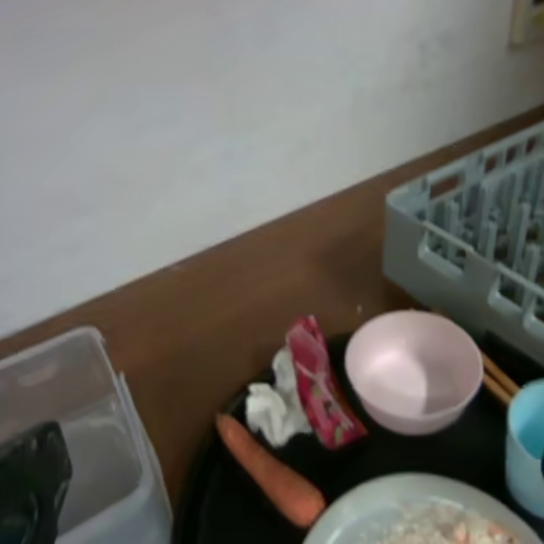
Input: Is the straight-line separation between the white tissue and the gripper's fingertips more than 90 cm? Yes or no?
Output: No.
Input: Relative to where the white tissue is in the frame, is the orange carrot up or down?
Output: Down.
Input: In terms of the image's left and right, which way does the white bowl near (414,360) go to reach the white tissue?
Output: Left.
Input: Straight-line distance from the fingertips of the gripper to the red snack wrapper: greater than 50 cm? Yes or no?
Output: No.
Input: Which direction, right or left, would a robot push the orange carrot to get it to the white bowl near (414,360)?
Output: Right.
Input: Which direction on screen, down or up, brings the orange carrot to the white bowl near (414,360)?
Output: Up.
